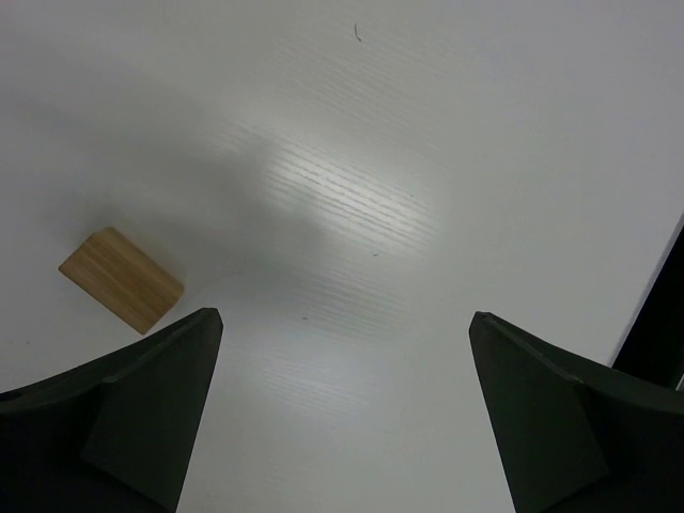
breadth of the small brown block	37 mm.
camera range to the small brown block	235 mm.
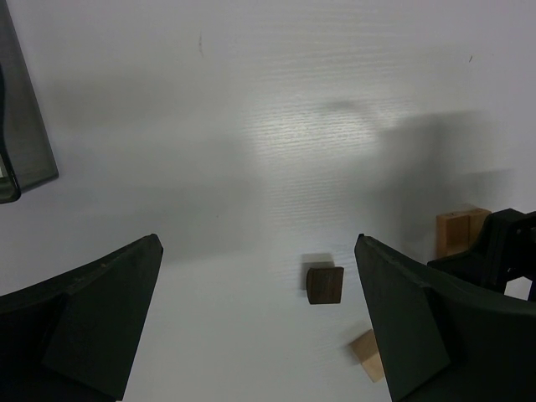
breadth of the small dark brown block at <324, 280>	33 mm.
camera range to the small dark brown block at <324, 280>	294 mm.
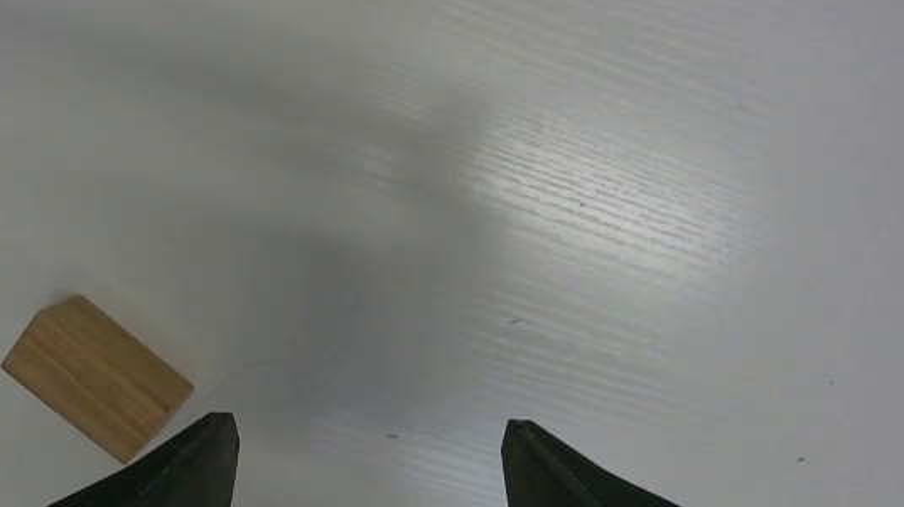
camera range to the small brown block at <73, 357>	241 mm.
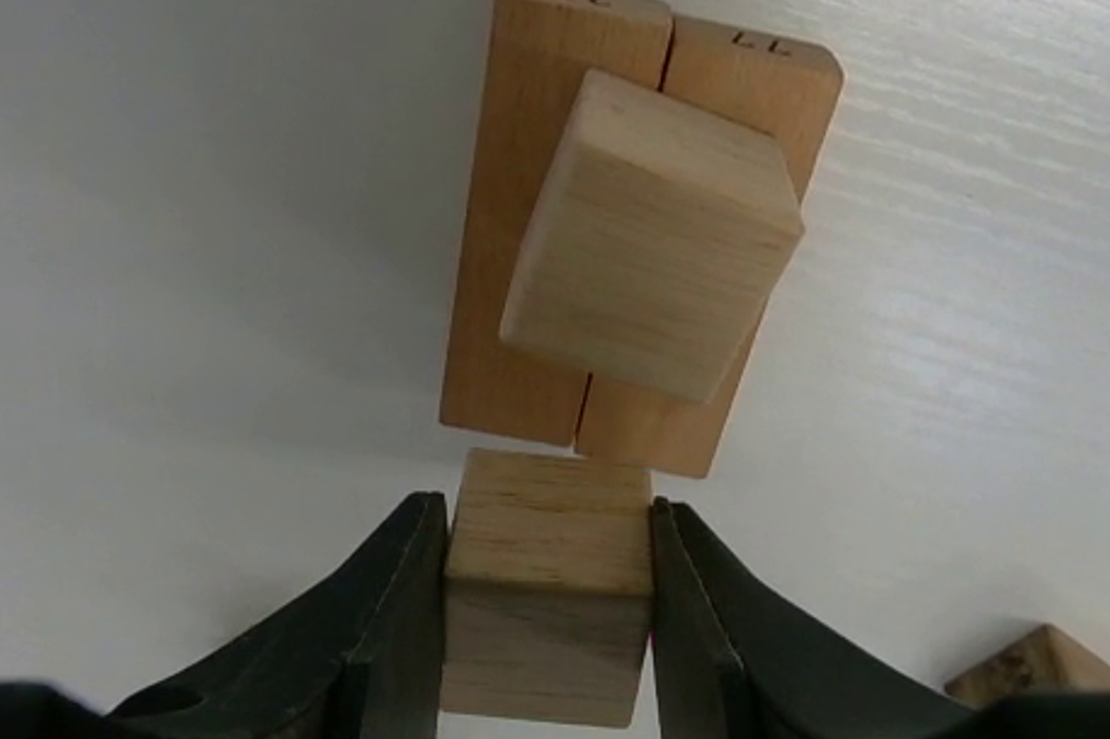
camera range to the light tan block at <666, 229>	112 mm.
